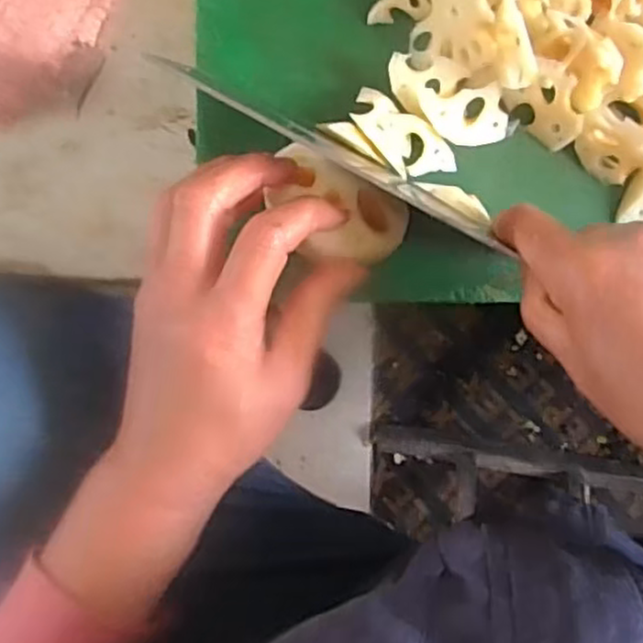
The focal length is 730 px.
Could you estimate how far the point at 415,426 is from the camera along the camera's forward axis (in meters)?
0.839

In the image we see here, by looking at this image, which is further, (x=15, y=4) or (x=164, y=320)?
(x=15, y=4)

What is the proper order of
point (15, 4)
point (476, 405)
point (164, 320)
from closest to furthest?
point (164, 320) < point (15, 4) < point (476, 405)

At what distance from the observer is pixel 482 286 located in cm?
38.2

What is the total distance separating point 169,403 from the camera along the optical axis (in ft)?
1.092

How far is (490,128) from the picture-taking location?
360mm

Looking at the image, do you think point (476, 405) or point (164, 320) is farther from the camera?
point (476, 405)

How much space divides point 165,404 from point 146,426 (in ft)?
0.060

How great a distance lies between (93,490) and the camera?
1.165 ft

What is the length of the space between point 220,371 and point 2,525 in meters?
0.146

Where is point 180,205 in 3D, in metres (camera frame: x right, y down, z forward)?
(-0.058, -0.051, 0.317)

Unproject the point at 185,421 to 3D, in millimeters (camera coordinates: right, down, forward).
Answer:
(-54, 38, 330)

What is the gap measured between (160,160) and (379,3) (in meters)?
0.152

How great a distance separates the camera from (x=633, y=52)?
32.6cm

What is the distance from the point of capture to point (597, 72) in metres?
0.329

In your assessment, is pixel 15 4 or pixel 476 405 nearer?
pixel 15 4

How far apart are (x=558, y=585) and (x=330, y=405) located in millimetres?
564

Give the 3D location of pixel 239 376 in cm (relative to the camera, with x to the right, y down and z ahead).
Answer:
(-3.1, 1.9, 31.7)

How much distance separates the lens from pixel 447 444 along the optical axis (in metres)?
0.836

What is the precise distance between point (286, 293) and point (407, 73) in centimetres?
12.8

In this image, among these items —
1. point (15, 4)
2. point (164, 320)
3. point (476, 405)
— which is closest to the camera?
point (164, 320)

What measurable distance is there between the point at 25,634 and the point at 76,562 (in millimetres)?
30

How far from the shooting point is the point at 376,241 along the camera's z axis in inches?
13.51
